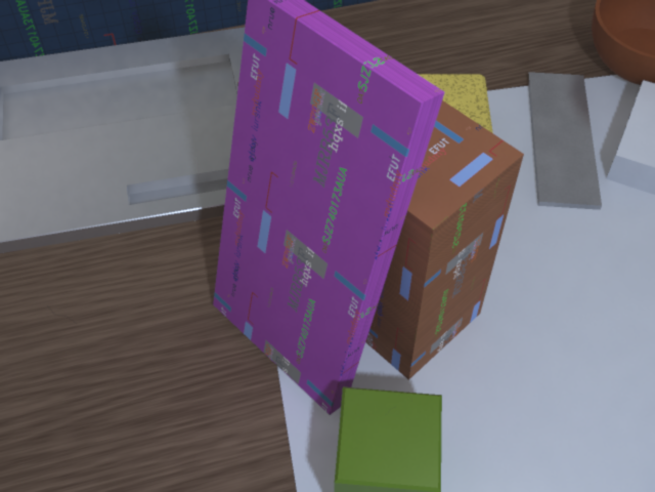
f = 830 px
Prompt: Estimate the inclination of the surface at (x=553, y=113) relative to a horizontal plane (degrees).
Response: 0 degrees.

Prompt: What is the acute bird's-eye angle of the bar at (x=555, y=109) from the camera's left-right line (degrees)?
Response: 85 degrees.

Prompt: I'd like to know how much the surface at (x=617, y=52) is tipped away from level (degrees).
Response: 85 degrees.

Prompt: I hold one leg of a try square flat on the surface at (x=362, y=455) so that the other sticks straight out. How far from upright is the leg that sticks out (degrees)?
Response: 0 degrees.

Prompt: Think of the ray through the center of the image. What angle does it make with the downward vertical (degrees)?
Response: 37 degrees.

